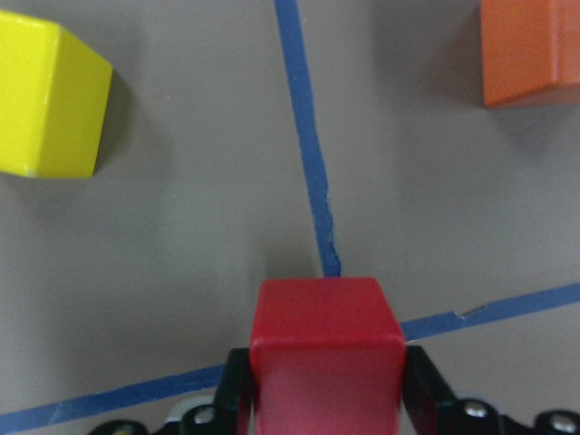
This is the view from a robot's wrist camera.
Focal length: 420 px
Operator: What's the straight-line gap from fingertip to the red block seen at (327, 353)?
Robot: approx 31 mm
